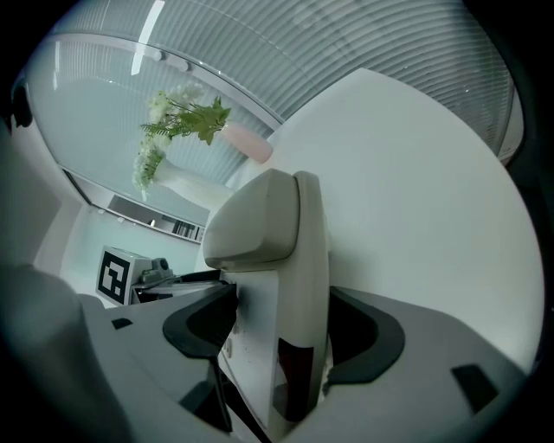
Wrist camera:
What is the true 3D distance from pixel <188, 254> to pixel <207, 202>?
That's roughly 151.0 cm.
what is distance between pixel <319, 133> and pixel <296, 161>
Roughly 6.1 cm in a straight line.
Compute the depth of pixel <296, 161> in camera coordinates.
21.0 cm or so.
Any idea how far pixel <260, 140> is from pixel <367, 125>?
Best guess: 22.2 cm.
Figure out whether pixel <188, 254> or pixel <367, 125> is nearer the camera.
Going with pixel <367, 125>.
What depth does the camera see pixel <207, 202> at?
Close to 35.1 cm.
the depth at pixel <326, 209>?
13.8 cm or so.
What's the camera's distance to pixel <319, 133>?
Close to 18.6 cm.
